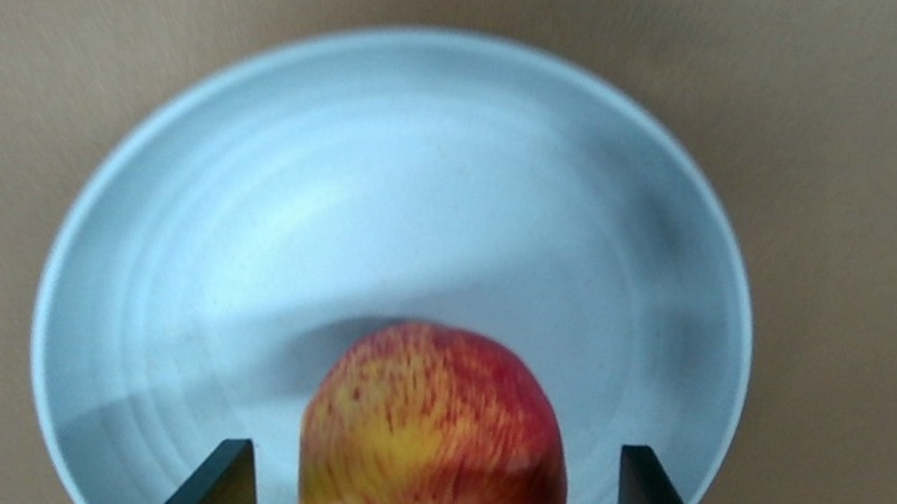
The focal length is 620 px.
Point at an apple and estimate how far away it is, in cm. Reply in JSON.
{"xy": [434, 487], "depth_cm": 13.7}
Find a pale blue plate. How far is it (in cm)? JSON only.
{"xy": [350, 184], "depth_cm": 16.8}
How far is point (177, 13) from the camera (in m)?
0.157
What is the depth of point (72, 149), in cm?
16.5
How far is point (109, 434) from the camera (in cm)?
17.6
